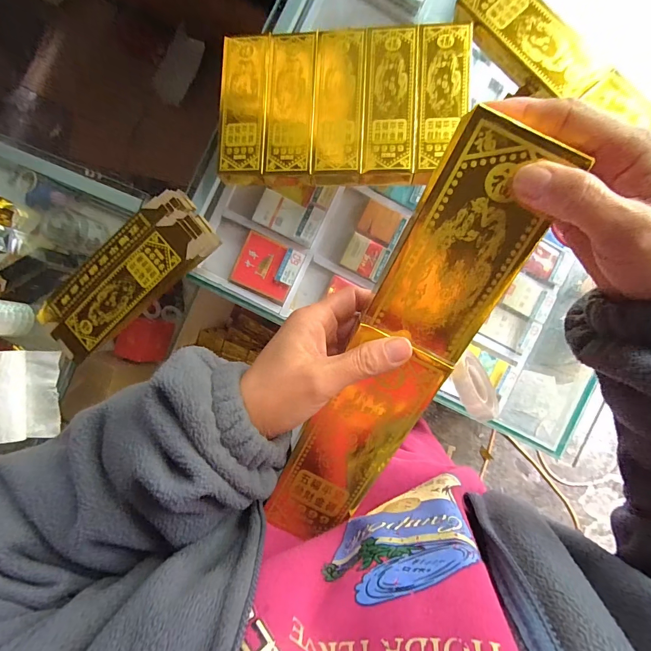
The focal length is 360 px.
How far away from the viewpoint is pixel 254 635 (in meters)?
0.168

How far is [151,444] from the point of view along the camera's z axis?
0.197m

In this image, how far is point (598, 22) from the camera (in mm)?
520

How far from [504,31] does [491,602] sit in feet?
1.848

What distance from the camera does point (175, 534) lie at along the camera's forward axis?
21.4 centimetres

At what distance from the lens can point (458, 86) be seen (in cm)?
42.7

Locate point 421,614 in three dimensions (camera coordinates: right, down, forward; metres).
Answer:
(0.046, 0.139, 0.170)

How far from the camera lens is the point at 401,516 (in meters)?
0.246

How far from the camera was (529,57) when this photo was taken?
417 millimetres

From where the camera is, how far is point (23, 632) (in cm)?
17.8

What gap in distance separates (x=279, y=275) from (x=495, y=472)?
1.060 meters

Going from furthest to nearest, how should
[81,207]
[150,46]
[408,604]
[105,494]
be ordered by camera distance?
[150,46] → [81,207] → [105,494] → [408,604]

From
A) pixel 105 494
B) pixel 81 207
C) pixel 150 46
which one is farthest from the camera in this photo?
pixel 150 46

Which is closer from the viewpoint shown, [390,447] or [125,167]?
[390,447]

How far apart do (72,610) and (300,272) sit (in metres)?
0.431

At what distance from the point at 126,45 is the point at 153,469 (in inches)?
66.75

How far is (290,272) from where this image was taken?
52.9 centimetres

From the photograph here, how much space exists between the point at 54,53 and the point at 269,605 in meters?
1.886

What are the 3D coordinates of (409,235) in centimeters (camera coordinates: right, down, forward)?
(4.7, -5.0, 20.0)

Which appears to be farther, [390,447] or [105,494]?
[390,447]

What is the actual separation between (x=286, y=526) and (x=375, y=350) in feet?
0.579

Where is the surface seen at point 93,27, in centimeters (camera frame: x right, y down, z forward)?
(-84.3, -108.2, 128.9)

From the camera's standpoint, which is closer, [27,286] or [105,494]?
[105,494]
